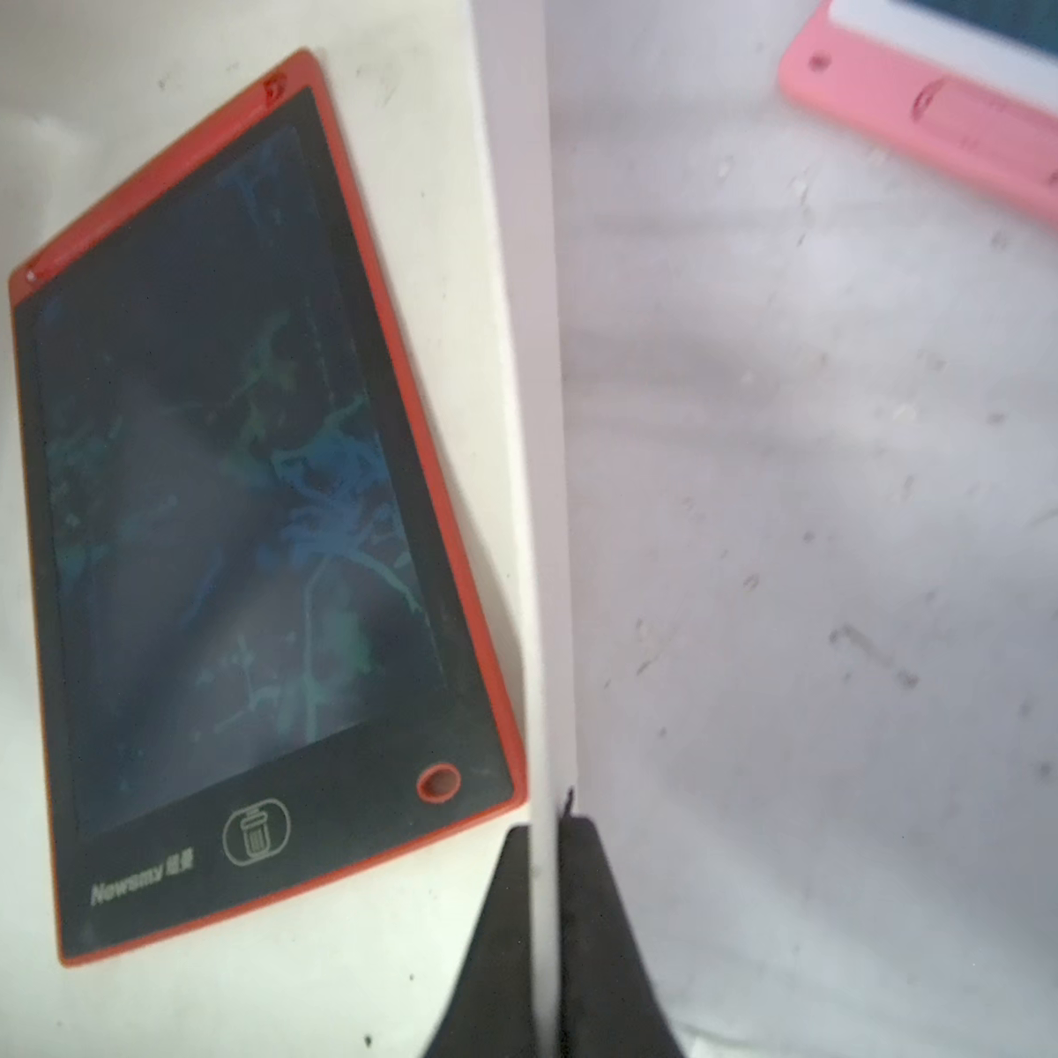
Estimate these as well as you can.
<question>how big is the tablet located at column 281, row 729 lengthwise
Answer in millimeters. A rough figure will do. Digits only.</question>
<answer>213</answer>
